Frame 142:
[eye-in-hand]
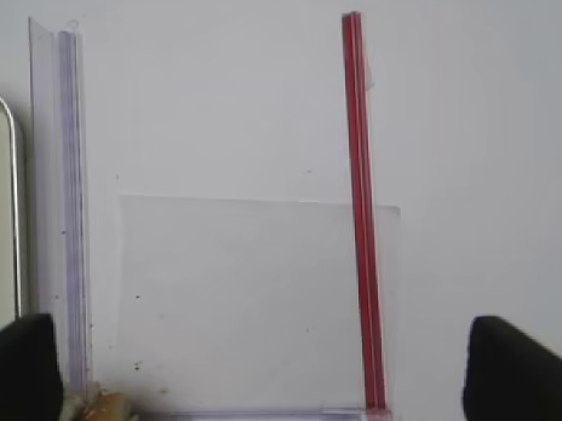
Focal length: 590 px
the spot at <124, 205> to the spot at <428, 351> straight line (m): 0.19
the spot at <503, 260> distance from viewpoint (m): 0.32
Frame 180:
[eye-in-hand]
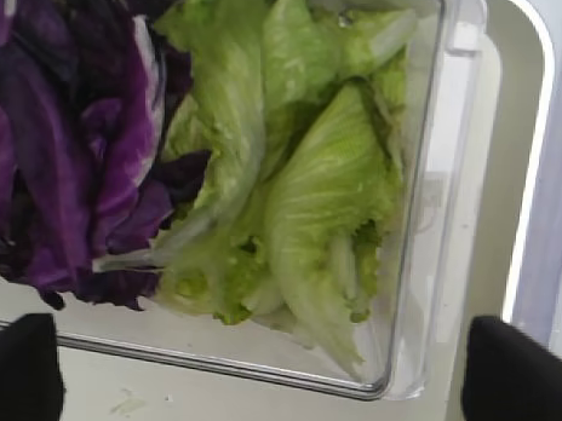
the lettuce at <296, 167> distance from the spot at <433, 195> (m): 0.04
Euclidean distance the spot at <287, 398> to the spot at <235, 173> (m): 0.11
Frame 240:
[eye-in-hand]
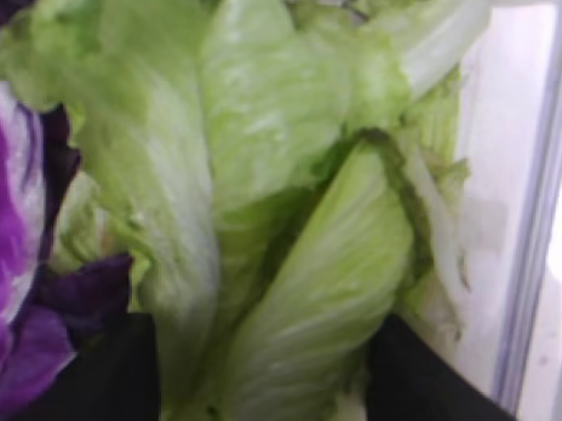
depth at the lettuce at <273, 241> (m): 0.10
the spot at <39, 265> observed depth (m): 0.13
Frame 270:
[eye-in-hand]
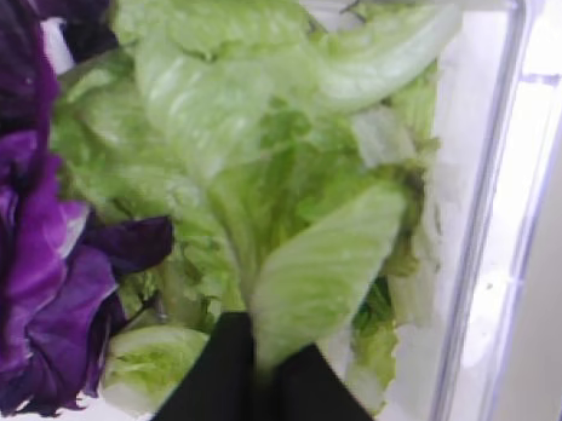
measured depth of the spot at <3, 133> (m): 0.16
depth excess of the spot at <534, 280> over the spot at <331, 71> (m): 0.04
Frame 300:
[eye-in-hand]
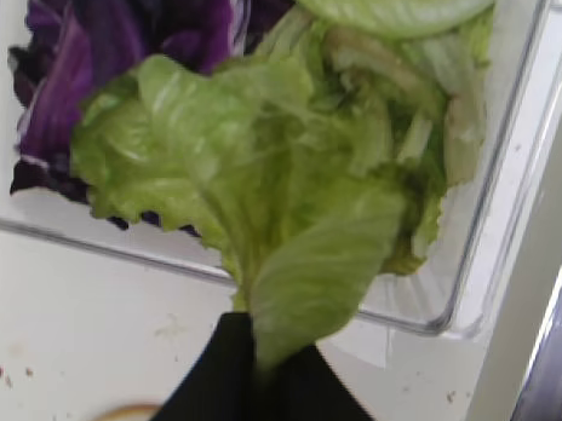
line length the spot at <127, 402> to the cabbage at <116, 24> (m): 0.18
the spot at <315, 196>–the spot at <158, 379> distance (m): 0.20
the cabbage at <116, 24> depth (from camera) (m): 0.21
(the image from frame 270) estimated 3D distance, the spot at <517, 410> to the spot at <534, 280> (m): 0.05
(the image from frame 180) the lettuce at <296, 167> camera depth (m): 0.19
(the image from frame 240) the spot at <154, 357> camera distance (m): 0.11
